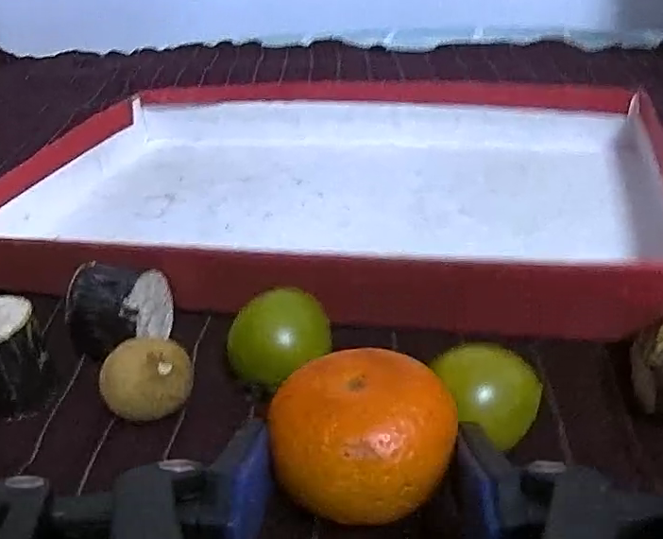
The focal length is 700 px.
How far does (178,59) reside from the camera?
2.241 ft

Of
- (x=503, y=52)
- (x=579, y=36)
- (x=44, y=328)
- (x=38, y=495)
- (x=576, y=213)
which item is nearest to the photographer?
(x=38, y=495)

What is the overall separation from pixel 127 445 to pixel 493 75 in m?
0.423

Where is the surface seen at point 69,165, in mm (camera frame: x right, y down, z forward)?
(-153, -60, 389)

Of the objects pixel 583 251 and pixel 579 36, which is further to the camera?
pixel 579 36

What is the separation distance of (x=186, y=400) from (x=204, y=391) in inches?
0.41

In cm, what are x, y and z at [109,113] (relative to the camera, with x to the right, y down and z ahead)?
(-14.1, -9.8, 42.2)

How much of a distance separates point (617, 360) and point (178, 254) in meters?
0.159

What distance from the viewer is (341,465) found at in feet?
0.415

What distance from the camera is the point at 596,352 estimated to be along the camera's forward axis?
0.228 meters

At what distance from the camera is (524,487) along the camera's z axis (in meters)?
0.100

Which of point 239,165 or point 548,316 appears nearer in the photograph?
point 548,316

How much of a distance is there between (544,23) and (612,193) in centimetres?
64.7

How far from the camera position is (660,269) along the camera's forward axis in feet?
0.685

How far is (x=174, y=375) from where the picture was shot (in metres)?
0.218

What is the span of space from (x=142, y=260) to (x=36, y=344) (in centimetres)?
5.3

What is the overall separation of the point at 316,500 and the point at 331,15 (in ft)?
3.108

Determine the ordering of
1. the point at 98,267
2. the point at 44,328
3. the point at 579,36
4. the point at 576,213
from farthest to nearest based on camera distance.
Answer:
1. the point at 579,36
2. the point at 576,213
3. the point at 44,328
4. the point at 98,267

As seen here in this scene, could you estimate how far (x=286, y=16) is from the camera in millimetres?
1005

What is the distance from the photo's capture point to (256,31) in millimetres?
1031

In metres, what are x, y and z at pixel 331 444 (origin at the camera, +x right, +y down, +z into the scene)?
(0.000, 0.032, 0.128)

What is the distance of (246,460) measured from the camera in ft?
0.372

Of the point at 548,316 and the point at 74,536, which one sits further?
the point at 548,316
